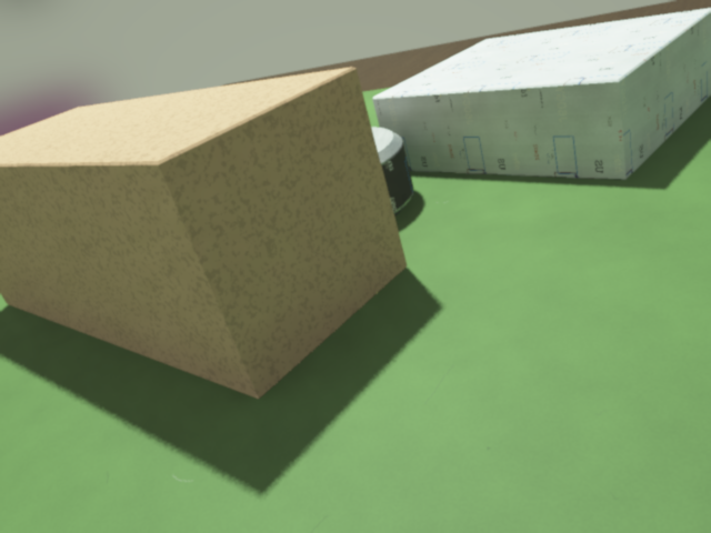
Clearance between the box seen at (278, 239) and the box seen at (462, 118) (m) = 0.096
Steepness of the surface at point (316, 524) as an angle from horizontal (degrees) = 0
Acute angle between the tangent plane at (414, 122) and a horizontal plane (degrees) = 90
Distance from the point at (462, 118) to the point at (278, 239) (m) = 0.160
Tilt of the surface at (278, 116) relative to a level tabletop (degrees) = 90
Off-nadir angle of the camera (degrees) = 64
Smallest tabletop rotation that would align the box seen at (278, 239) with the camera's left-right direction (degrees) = 39
